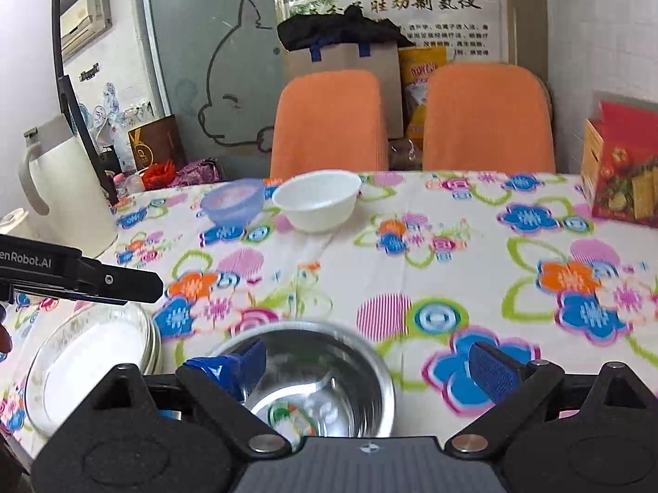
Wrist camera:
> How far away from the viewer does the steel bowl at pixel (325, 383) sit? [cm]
approx. 24.3 centimetres
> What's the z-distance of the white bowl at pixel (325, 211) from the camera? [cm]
approx. 40.6 centimetres
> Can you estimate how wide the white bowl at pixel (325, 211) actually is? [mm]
approx. 93 millimetres
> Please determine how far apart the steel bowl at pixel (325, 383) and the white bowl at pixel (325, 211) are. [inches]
approx. 8.7 inches
